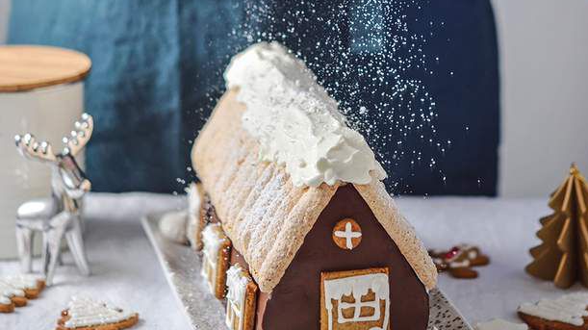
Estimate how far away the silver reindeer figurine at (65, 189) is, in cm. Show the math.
Edges: (83, 113), (83, 272)
True span ≈ 14.0 cm
Span in the image = 272 - 113 = 159 px
Focal length ≈ 1090 px
Depth = focal length · true span / span in the image = 1090 · 14.0 / 159 = 96.0 cm
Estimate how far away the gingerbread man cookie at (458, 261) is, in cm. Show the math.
Edges: (431, 258), (489, 258)
True span ≈ 5.3 cm
Span in the image = 489 - 431 = 58 px
Depth = focal length · true span / span in the image = 1090 · 5.3 / 58 = 99.6 cm
